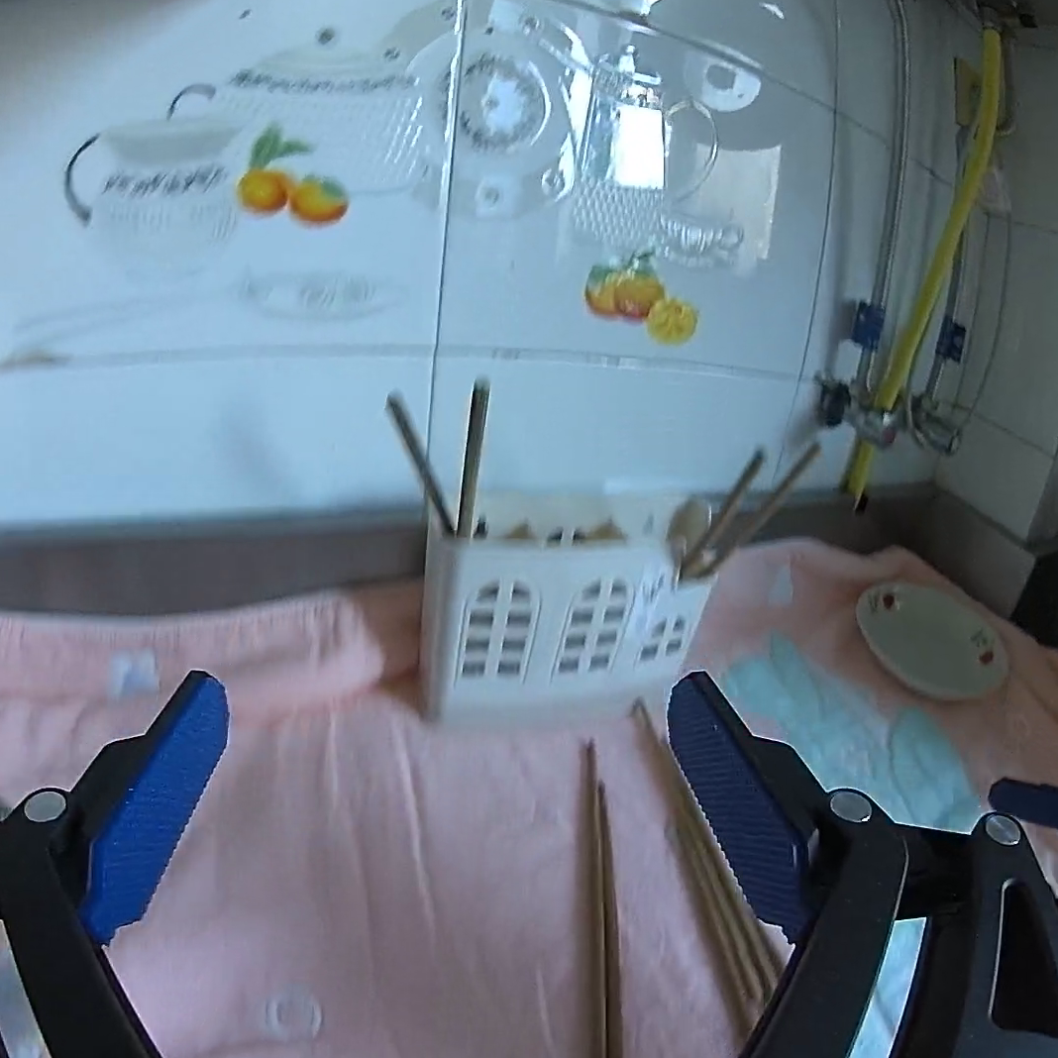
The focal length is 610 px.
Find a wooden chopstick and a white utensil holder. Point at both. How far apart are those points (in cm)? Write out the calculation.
Wooden chopstick: at (411, 447), depth: about 29.1 cm
White utensil holder: at (566, 616), depth: about 35.5 cm
Gap in the image plane: about 12.7 cm
Depth gap = 35.5 - 29.1 = 6.4 cm
Straight-line distance = sqrt(gap in the image plane^2 + depth gap^2) = sqrt(12.7^2 + 6.4^2) = 14.2 cm
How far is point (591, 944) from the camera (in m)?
0.247
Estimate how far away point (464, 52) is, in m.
0.292
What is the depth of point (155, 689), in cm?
36.4
